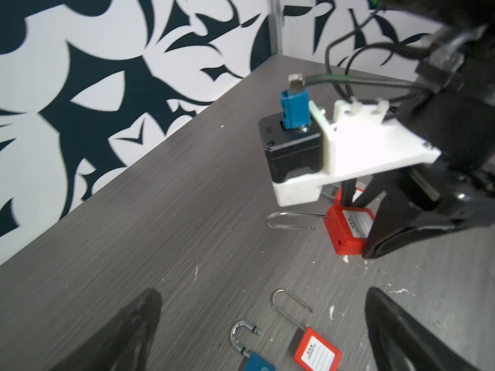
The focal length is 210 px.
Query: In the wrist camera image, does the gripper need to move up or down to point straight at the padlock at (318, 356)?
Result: For the jaws to point directly at the padlock at (318, 356), the camera frame direction is down.
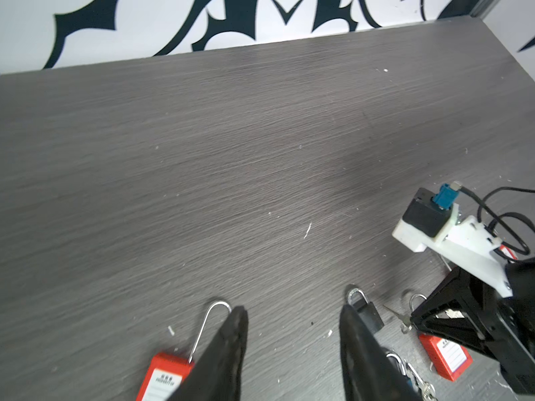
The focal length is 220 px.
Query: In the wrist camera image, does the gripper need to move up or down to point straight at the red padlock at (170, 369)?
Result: For the jaws to point directly at the red padlock at (170, 369), the camera frame direction is down.
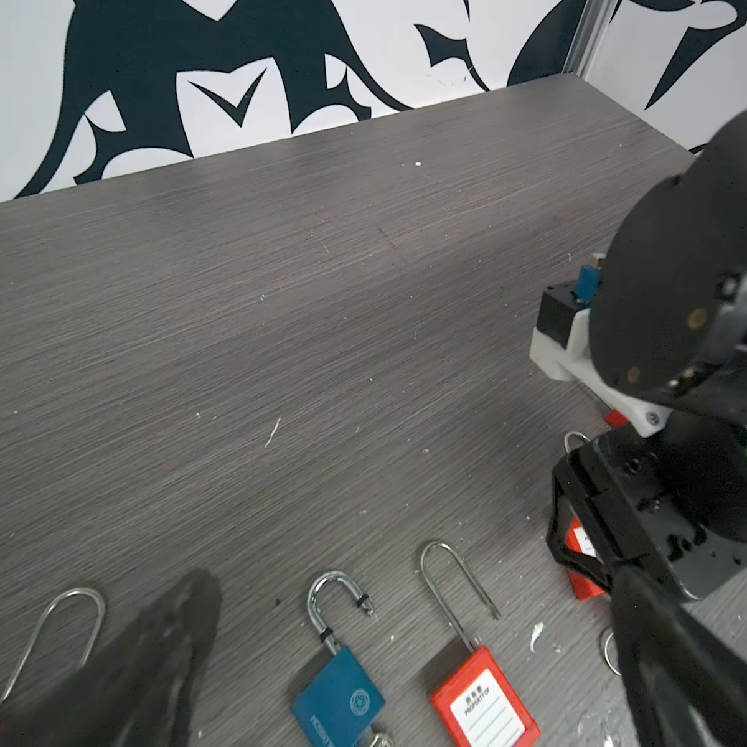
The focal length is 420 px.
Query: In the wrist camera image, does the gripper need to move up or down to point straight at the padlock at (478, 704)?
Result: For the jaws to point directly at the padlock at (478, 704), the camera frame direction is down.
